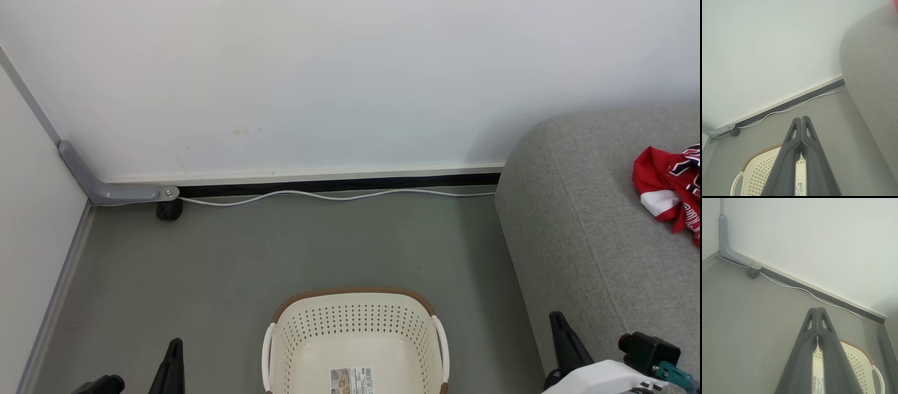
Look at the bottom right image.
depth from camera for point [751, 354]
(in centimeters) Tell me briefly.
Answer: The distance from the camera to point [751, 354] is 49 cm.
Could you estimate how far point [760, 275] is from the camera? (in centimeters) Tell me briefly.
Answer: The range from the camera to point [760, 275] is 80 cm.
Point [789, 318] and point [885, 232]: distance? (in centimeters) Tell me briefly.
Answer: A straight line from point [789, 318] to point [885, 232] would be 57 cm long.
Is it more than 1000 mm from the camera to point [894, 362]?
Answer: No
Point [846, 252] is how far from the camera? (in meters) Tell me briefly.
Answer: Along the camera's viewing axis, point [846, 252] is 0.63 m out.
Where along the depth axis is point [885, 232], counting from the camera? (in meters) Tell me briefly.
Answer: From where the picture was taken, point [885, 232] is about 0.53 m away.
